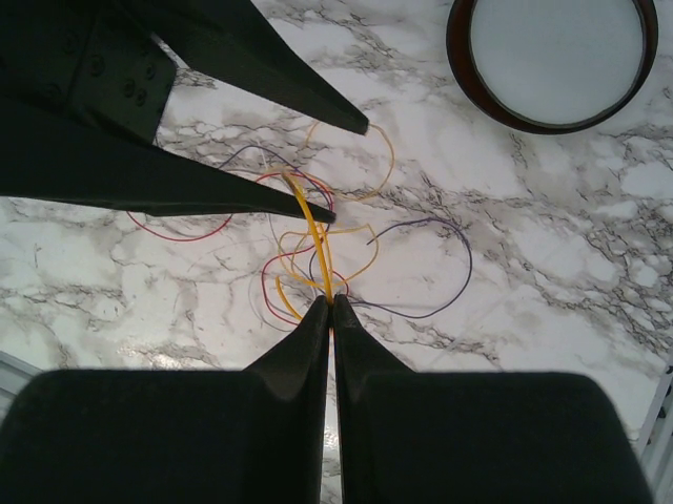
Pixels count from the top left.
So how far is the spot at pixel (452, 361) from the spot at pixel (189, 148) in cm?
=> 37.7
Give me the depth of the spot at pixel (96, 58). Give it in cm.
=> 11.9
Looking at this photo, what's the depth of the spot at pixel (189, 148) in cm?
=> 47.4
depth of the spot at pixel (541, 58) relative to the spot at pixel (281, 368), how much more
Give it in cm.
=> 33.6
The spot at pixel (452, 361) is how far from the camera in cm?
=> 43.4
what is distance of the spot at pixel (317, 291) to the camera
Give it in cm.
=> 45.2
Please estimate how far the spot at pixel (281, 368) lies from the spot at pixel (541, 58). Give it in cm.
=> 45.9
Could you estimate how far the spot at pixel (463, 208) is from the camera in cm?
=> 44.1
